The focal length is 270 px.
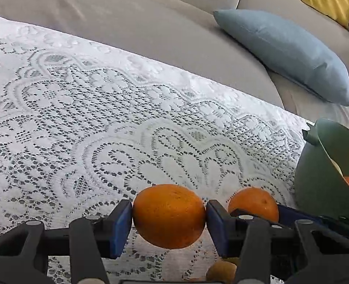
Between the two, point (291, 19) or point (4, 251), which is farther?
point (291, 19)

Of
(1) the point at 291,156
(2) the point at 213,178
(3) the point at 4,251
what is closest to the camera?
(3) the point at 4,251

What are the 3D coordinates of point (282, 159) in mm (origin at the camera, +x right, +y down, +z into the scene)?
(153, 25, 364)

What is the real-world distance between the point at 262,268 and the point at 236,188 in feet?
0.705

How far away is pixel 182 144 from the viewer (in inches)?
11.74

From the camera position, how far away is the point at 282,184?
317 mm

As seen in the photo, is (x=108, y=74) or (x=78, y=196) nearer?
(x=78, y=196)

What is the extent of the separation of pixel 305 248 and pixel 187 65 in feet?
1.474

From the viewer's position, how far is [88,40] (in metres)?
0.407

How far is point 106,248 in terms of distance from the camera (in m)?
0.096

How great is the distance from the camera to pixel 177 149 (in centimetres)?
29.0

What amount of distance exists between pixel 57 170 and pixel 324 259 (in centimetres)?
19.8

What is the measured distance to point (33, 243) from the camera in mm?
77

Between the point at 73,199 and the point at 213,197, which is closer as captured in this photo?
the point at 73,199

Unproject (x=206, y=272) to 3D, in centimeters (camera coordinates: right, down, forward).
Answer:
(2.5, 9.9, 19.1)

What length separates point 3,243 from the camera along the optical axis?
75mm

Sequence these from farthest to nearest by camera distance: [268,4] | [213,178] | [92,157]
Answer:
[268,4] → [213,178] → [92,157]

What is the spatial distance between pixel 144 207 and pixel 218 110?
27.8 centimetres

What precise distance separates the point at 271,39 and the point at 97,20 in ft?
1.471

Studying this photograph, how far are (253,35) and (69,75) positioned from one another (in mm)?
534

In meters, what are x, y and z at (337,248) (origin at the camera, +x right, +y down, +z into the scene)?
(0.055, 0.036, 0.076)

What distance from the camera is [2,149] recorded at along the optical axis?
7.68 inches

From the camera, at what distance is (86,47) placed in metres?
0.385
